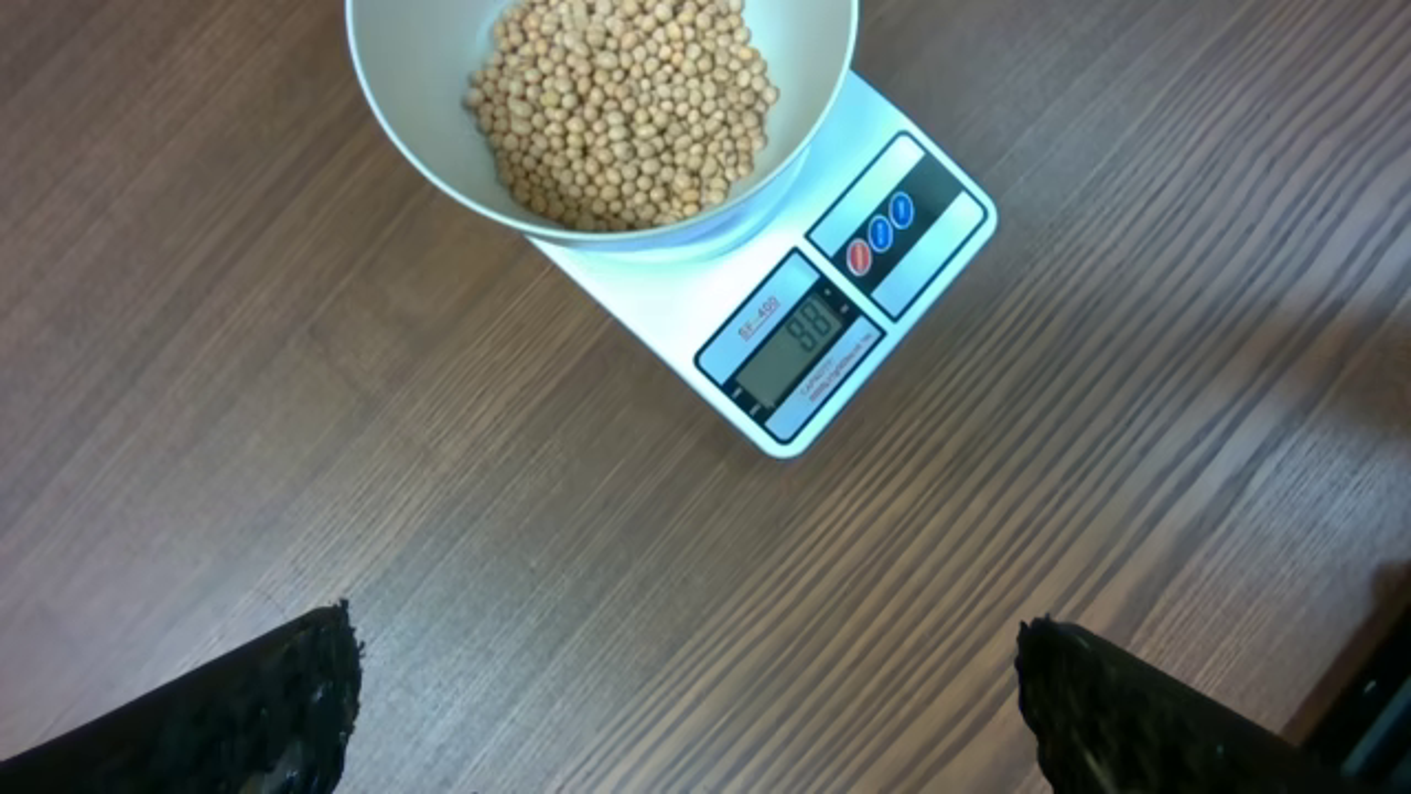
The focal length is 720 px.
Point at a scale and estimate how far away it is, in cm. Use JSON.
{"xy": [777, 307], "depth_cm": 30.6}
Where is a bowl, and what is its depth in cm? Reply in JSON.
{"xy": [419, 40], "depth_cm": 26.0}
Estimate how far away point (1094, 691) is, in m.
0.083
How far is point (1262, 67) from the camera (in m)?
0.340
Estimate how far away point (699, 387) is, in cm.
30.3
